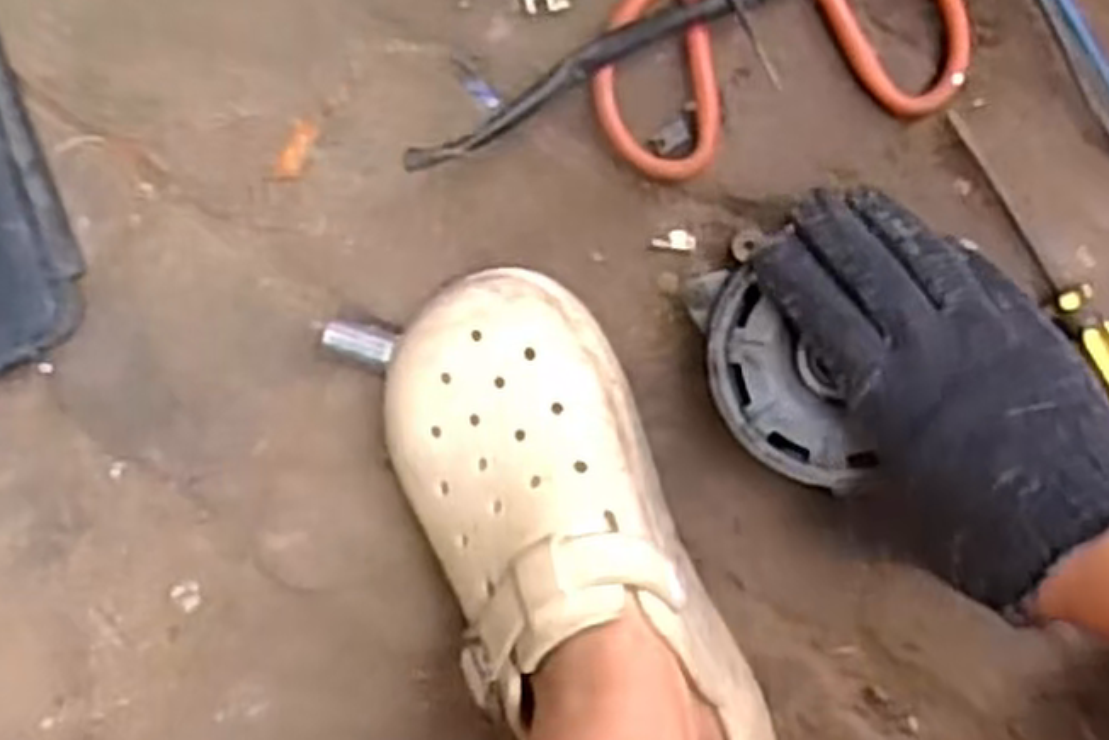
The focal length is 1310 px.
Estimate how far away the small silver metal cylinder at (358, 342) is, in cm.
59.1
